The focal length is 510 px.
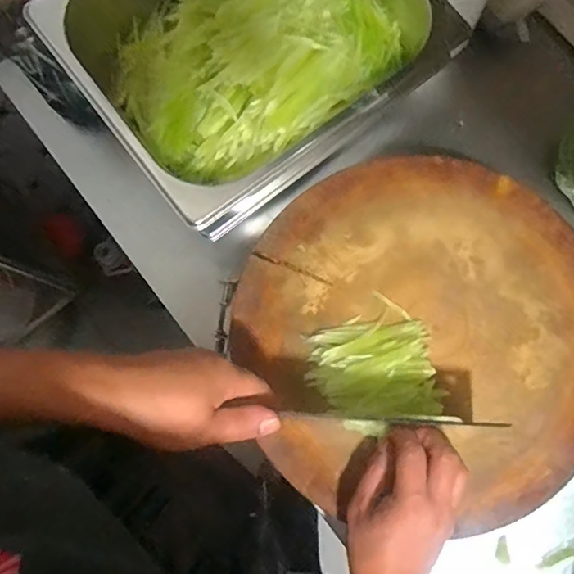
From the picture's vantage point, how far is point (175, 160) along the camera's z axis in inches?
20.22

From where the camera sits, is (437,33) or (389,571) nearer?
(389,571)

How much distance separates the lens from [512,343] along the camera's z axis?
0.49 metres

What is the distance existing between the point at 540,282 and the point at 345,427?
0.789 feet

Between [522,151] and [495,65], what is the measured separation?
11.9cm

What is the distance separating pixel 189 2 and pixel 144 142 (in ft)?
0.46

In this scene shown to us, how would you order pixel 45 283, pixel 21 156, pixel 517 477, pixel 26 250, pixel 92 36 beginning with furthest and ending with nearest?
pixel 26 250 > pixel 21 156 > pixel 45 283 > pixel 92 36 > pixel 517 477

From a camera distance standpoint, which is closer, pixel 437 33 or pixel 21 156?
pixel 437 33

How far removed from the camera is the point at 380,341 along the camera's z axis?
0.49 metres

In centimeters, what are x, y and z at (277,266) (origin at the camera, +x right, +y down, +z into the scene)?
(-0.9, -2.0, 51.9)

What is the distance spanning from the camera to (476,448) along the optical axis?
0.47 m

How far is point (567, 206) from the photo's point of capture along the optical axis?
567mm

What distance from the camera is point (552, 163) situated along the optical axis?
1.871ft

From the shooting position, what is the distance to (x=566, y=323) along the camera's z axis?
19.19 inches

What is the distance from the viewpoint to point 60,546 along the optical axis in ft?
0.74

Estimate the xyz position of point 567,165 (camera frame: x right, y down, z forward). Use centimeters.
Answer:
(30.9, -13.3, 54.4)

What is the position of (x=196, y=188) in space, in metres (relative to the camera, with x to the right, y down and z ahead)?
(-0.077, -0.085, 0.446)

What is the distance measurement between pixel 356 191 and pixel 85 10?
30.8 cm

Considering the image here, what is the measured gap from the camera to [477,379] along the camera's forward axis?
48.6cm

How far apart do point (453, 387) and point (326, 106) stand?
0.29m

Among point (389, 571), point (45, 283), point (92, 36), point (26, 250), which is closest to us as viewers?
point (389, 571)

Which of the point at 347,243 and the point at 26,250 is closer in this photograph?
the point at 347,243

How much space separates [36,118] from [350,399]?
0.68 meters
